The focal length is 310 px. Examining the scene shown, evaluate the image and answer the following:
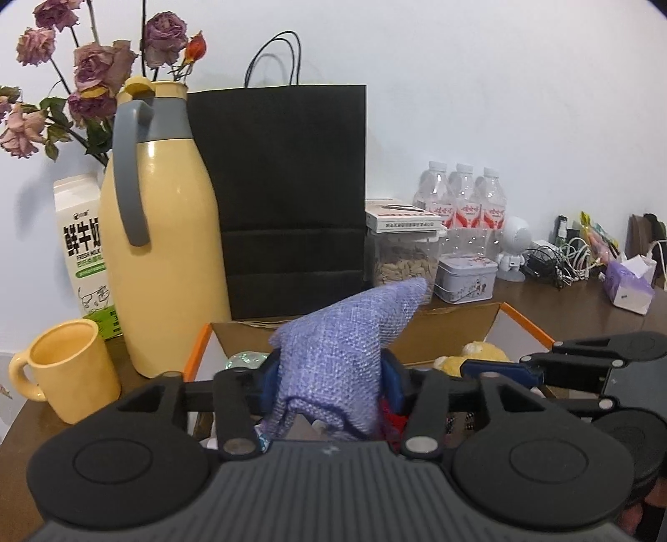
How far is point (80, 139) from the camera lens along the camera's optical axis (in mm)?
293

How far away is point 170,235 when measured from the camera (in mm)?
255

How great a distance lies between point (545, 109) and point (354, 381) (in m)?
0.780

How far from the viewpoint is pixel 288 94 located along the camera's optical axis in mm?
357

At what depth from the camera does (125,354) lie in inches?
13.18

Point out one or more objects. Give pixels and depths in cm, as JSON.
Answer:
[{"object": "purple woven cloth", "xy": [337, 355], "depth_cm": 11.8}, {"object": "seed jar", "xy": [404, 262], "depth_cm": 45.2}, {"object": "black paper bag", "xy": [291, 200], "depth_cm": 40.8}, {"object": "yellow jug", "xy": [163, 249], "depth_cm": 25.4}, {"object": "milk carton", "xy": [84, 249], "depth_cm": 31.0}, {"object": "tin", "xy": [466, 279], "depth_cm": 47.4}]

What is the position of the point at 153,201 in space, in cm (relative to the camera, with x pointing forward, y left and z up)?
(23.9, 15.8, 6.9)

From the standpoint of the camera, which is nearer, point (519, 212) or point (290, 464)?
point (290, 464)

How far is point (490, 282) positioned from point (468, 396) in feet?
1.529

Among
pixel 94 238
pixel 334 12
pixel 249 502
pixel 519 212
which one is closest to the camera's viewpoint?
pixel 249 502

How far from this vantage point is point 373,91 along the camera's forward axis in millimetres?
469

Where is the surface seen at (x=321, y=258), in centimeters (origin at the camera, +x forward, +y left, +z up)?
(43.8, 1.4, 2.9)

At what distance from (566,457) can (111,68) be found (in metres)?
0.437

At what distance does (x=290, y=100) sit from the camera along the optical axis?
0.361 meters

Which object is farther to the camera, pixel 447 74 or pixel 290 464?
pixel 447 74

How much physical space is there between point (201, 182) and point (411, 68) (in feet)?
1.431

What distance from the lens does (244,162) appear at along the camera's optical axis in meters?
0.384

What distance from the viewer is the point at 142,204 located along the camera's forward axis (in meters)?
0.214
